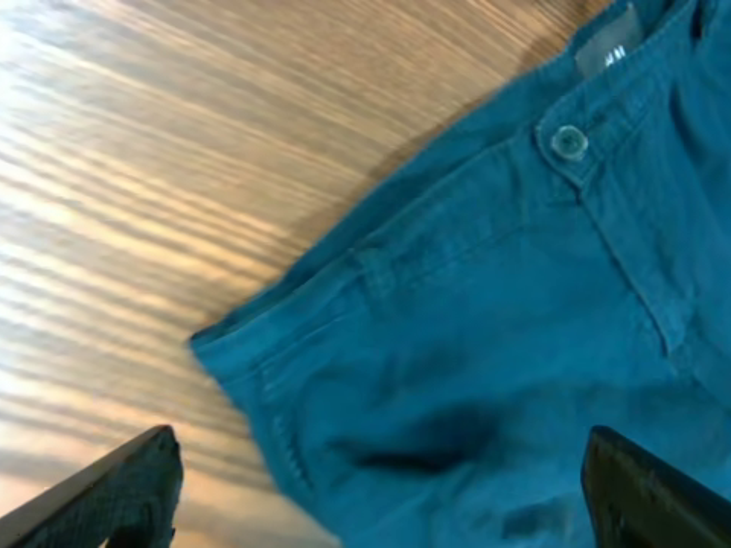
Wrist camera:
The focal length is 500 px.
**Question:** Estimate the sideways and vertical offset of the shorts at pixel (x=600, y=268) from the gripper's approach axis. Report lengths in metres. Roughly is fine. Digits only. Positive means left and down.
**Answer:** -0.11, 0.04

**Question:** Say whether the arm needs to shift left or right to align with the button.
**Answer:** right

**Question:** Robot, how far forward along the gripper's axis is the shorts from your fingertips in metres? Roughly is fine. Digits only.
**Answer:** 0.17

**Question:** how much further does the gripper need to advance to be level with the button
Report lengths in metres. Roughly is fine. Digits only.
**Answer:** 0.17

